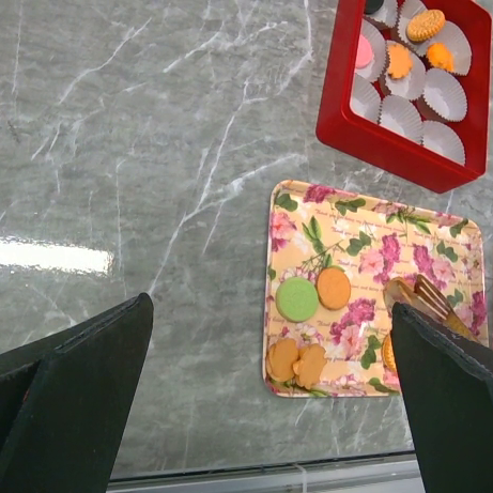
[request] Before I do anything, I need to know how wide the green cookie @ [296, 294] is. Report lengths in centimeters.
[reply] 4.4 centimeters
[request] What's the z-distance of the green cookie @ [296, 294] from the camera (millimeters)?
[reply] 415 millimeters
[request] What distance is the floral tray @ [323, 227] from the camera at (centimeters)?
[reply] 45.0 centimeters
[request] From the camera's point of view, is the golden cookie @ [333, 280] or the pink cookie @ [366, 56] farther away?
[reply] the pink cookie
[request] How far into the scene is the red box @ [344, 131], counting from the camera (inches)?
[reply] 17.3 inches
